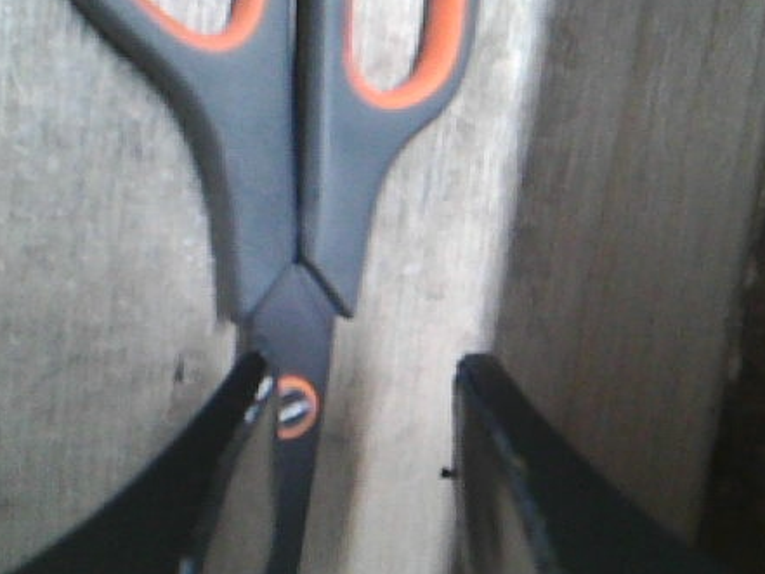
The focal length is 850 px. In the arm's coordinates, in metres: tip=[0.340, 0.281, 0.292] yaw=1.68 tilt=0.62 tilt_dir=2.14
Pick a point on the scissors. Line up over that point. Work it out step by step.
Scissors: pixel (295, 139)
Going straight down, the gripper lands at: (251, 338)
Error right in the image ≈ 0.008 m
Error up in the image ≈ 0.036 m
Image right, in the arm's axes = (cos(yaw), sin(yaw)) = (cos(1.68), sin(1.68)) = (-0.109, 0.994)
Image up, in the arm's axes = (-sin(yaw), cos(yaw)) = (-0.994, -0.109)
Move = error right * image right + error up * image up = 0.008 * (-0.109, 0.994) + 0.036 * (-0.994, -0.109) = (-0.037, 0.004) m
Goal = tip + move = (0.340, 0.281) + (-0.037, 0.004) = (0.303, 0.285) m
Distance to move = sqrt((-0.037)^2 + 0.004^2) = 0.037 m
Lined up before moving (within 0.02 m)? 0.037 >= 0.02, so no
